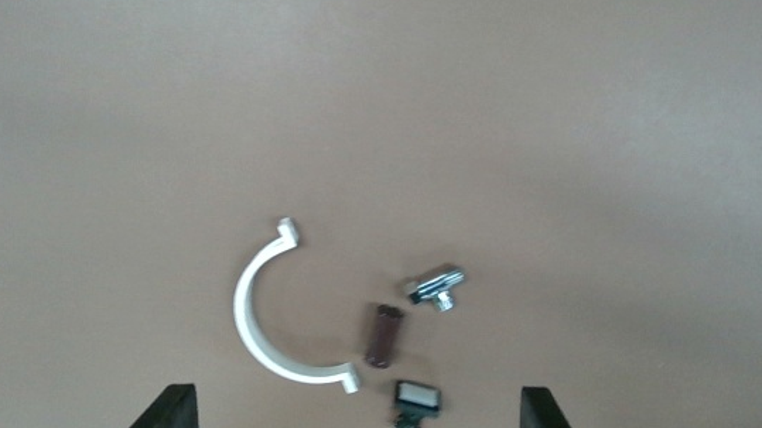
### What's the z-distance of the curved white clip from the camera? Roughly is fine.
It's 23 inches away.

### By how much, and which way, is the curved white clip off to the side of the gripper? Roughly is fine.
About 3 inches left.

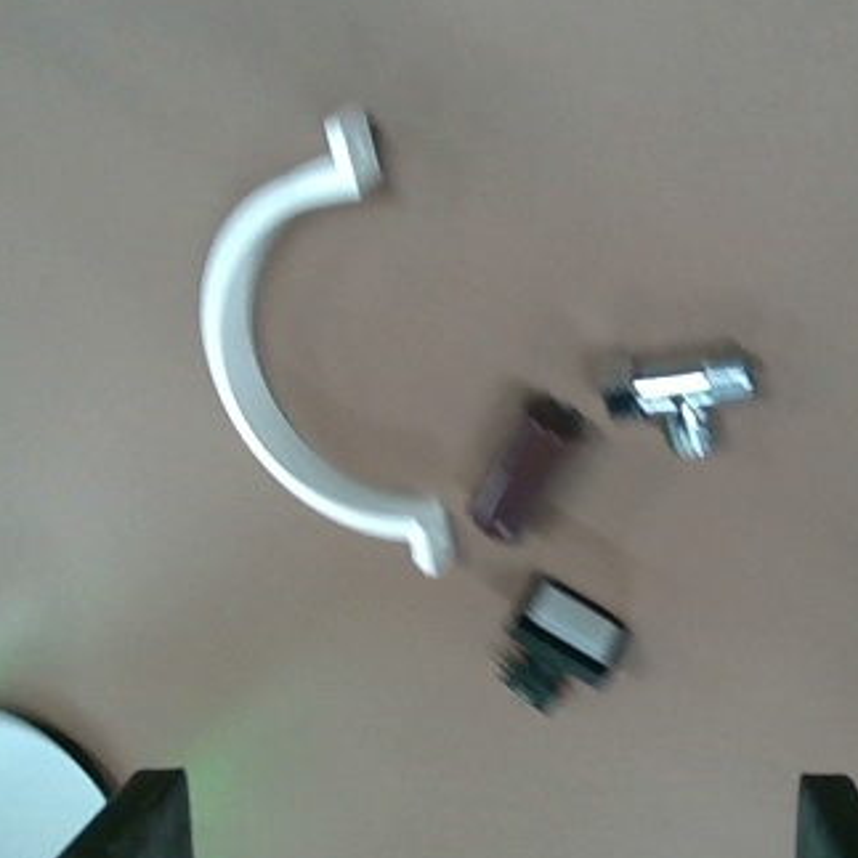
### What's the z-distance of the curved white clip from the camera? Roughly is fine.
It's 18 inches away.

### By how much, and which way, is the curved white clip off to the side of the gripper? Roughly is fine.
About 2 inches left.

